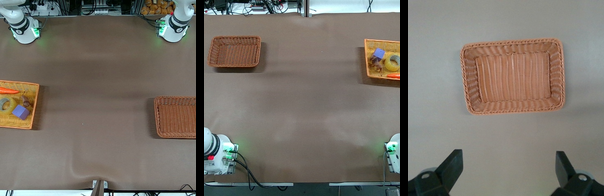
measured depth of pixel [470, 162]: 66 cm
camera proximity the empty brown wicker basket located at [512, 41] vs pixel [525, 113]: the empty brown wicker basket located at [512, 41]
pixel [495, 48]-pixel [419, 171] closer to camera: pixel [495, 48]
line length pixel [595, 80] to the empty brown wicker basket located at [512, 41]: 34 cm
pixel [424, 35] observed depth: 61 cm
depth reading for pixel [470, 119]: 64 cm
